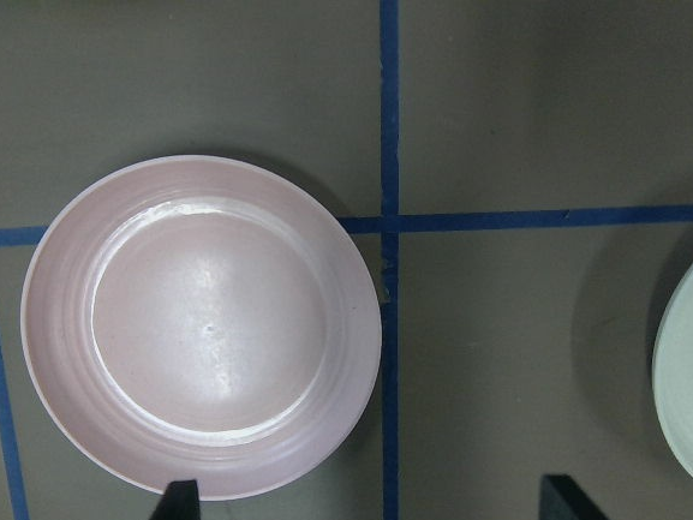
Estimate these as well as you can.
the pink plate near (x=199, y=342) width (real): 206 mm
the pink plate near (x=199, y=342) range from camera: 338 mm
